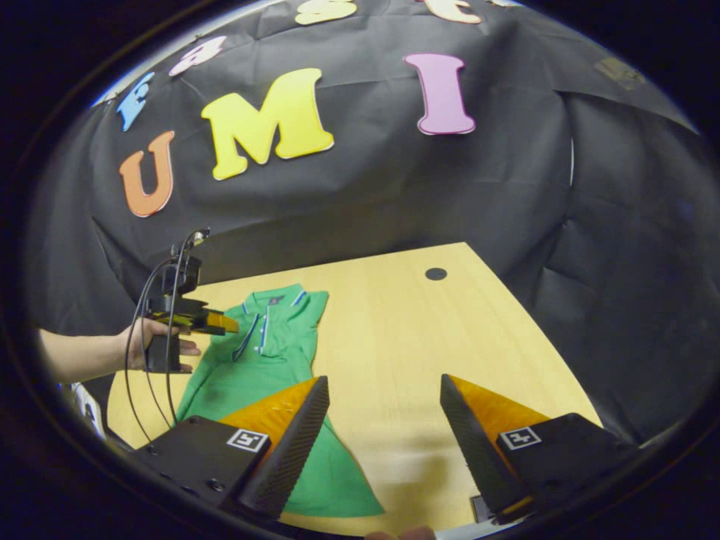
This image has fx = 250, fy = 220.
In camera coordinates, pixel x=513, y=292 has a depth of 29.2 inches.
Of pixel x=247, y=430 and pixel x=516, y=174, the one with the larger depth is pixel x=516, y=174.
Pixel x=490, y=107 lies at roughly 16.5 inches from the camera.
